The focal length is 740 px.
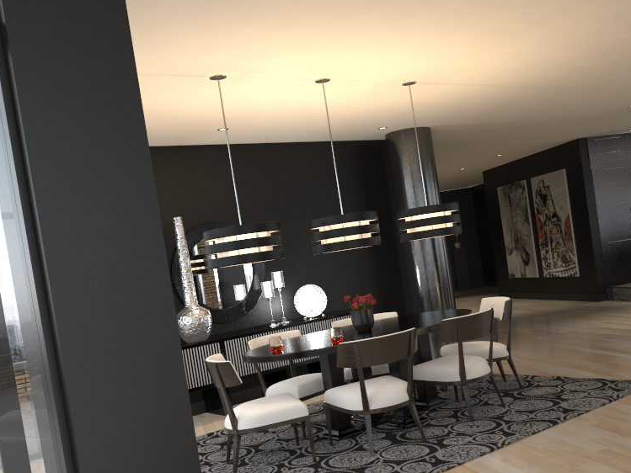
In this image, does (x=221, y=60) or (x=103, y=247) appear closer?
(x=103, y=247)

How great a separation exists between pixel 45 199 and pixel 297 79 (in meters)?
4.06

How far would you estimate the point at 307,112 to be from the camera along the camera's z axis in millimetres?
6997

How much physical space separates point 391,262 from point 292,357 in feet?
14.1

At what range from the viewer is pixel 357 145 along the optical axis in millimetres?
9075

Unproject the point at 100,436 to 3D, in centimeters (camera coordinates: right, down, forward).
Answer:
(-53, 50, 184)

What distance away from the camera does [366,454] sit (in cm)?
495

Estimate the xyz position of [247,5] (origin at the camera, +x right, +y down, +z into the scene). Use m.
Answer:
(-0.35, -1.20, 4.01)

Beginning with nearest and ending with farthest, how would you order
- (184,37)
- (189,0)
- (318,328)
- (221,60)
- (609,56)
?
1. (189,0)
2. (184,37)
3. (221,60)
4. (609,56)
5. (318,328)

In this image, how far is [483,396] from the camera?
6134 millimetres

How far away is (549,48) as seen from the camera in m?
5.82

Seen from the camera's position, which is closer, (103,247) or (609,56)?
(103,247)

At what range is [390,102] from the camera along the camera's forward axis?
278 inches

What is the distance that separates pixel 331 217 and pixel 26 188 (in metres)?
3.77

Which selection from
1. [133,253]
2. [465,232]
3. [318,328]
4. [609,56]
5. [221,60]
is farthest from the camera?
[465,232]

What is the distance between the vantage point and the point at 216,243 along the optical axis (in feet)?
16.7

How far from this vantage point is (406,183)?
874 centimetres

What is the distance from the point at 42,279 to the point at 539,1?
3.74m

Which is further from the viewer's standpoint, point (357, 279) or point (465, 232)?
point (465, 232)

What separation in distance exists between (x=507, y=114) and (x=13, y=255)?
25.1 ft

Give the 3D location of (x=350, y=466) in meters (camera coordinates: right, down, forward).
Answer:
(0.23, 1.49, 4.70)

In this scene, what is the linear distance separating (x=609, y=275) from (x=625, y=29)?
741cm

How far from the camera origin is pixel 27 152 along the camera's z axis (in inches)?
72.3
